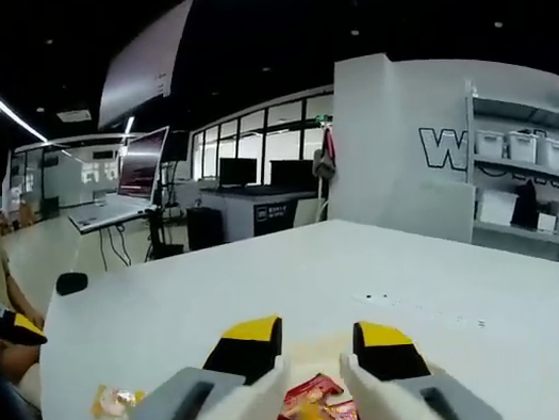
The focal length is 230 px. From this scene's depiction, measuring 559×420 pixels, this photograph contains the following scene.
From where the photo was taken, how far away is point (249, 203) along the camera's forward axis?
2257 millimetres

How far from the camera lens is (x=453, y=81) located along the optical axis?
1693mm

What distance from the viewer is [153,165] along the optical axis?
606 mm

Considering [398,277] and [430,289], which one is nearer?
[430,289]

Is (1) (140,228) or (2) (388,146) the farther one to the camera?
(1) (140,228)

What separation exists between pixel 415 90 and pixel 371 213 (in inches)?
64.59

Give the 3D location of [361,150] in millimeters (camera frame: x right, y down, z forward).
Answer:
(946, -707, 2455)

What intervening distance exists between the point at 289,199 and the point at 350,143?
101.2 centimetres

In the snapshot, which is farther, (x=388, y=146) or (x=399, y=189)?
(x=388, y=146)

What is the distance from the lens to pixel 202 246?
8.565ft

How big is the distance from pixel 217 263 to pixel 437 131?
255.9 centimetres

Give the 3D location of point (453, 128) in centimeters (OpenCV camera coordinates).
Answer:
(185.6, -94.3, 180.7)

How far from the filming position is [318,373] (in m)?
0.20

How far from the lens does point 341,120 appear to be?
2571 millimetres

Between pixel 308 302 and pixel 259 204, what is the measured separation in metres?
1.93

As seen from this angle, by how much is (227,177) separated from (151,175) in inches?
90.38

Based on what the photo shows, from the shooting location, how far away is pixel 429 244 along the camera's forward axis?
68.6cm

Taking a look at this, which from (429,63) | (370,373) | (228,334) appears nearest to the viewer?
(370,373)

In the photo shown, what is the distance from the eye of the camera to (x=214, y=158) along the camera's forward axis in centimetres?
555.9

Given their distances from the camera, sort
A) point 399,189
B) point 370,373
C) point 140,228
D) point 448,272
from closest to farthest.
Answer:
point 370,373
point 448,272
point 399,189
point 140,228

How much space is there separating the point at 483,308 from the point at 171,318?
58.3cm

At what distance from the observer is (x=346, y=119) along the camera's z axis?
2524 millimetres

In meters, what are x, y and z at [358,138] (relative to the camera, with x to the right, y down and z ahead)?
(0.912, -0.868, 2.460)
